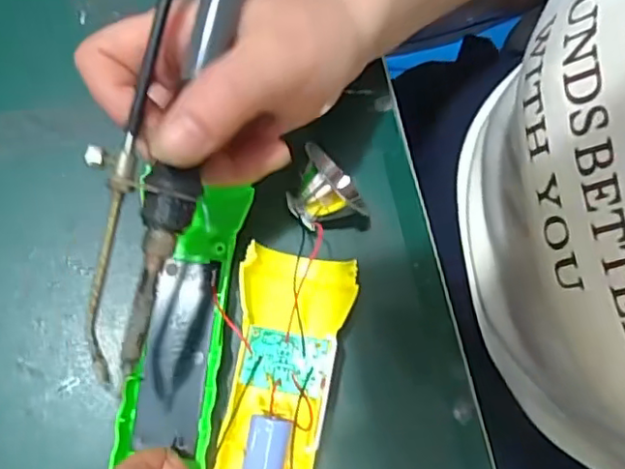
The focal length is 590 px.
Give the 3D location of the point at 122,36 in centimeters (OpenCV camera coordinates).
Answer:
(-6.9, -7.1, 21.1)

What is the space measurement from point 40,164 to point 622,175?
0.258 meters

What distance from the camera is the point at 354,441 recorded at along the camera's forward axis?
0.279 meters

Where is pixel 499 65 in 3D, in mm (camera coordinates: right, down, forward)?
(125, -115, 435)

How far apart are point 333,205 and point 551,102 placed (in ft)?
0.318

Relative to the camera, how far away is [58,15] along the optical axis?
12.76 inches

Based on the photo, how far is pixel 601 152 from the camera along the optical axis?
22.5 centimetres

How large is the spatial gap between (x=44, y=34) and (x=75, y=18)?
0.065 ft

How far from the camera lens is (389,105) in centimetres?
32.4

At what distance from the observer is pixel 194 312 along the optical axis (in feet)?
0.926

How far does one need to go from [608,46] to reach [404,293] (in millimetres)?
132

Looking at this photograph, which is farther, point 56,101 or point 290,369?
point 56,101

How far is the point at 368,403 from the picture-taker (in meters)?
0.285

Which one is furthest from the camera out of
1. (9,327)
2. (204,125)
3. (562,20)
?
(9,327)

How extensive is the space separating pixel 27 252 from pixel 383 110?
19.9 cm

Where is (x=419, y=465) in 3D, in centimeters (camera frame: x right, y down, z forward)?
(4.8, 10.7, 27.9)

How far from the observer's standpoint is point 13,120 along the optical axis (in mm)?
302

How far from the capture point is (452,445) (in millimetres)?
283

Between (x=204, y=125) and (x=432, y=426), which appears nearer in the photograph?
(x=204, y=125)

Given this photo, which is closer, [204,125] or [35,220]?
[204,125]

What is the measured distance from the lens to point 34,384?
26.8 centimetres

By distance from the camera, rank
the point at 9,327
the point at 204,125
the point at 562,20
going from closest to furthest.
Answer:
1. the point at 204,125
2. the point at 562,20
3. the point at 9,327

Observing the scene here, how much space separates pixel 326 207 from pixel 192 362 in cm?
9.8
